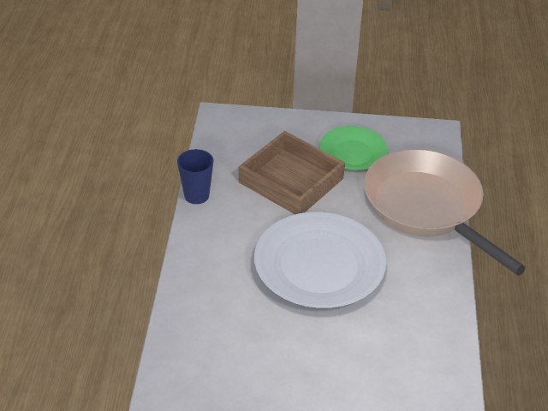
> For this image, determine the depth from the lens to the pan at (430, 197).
The distance between the camera and the pan at (430, 197) comes out to 2.0 meters.
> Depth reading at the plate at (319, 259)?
The camera sees the plate at (319, 259) at a depth of 1.9 meters.
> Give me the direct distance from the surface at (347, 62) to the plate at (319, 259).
The distance from the surface at (347, 62) to the plate at (319, 259) is 1.4 meters.
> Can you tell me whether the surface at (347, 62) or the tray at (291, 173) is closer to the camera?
From the camera's viewpoint, the closer of the surface at (347, 62) and the tray at (291, 173) is the tray at (291, 173).
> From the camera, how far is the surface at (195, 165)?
From the lens, the surface at (195, 165) is about 2.0 meters away.
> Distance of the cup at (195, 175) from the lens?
The photo places the cup at (195, 175) at a depth of 1.9 meters.
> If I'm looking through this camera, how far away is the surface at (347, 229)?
Measured from the camera, the surface at (347, 229) is 1.9 meters away.
